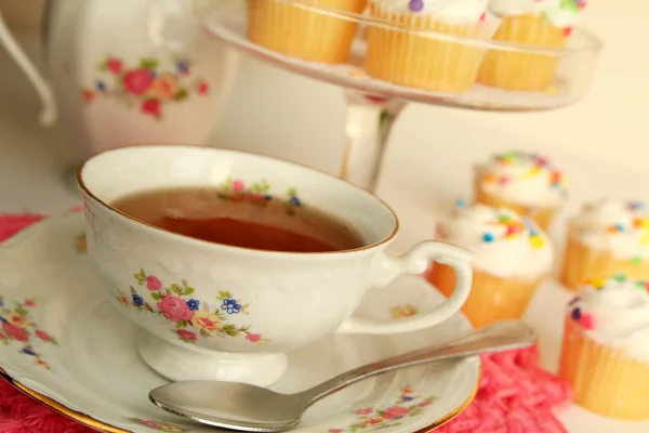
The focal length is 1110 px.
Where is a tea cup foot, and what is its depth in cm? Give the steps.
Location: (210, 363)
Edge pixels: (140, 354), (285, 371)
Size in pixels = √((285 − 140)² + (371 − 354)²) = 146 px
Physical size ≈ 4.4 cm
Depth = focal length × physical size / size in pixels = 1110 × 4.4 / 146 = 33.5 cm
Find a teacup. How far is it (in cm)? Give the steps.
Location: (241, 281)
Edge pixels: (89, 243), (465, 298)
Size in pixels = √((465 − 89)² + (298 − 243)²) = 380 px
Physical size ≈ 11.1 cm
Depth = focal length × physical size / size in pixels = 1110 × 11.1 / 380 = 32.4 cm
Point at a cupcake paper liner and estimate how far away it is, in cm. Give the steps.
Location: (487, 294)
Edge pixels: (426, 277), (529, 303)
Size in pixels = √((529 − 426)² + (303 − 277)²) = 106 px
Physical size ≈ 4.1 cm
Depth = focal length × physical size / size in pixels = 1110 × 4.1 / 106 = 42.9 cm
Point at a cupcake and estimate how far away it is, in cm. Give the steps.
Location: (494, 261)
Edge pixels: (478, 204), (512, 318)
Size in pixels = √((512 − 478)² + (318 − 204)²) = 119 px
Physical size ≈ 4.7 cm
Depth = focal length × physical size / size in pixels = 1110 × 4.7 / 119 = 43.8 cm
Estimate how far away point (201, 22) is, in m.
0.460
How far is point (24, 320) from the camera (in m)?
0.335
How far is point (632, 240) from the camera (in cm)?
48.4
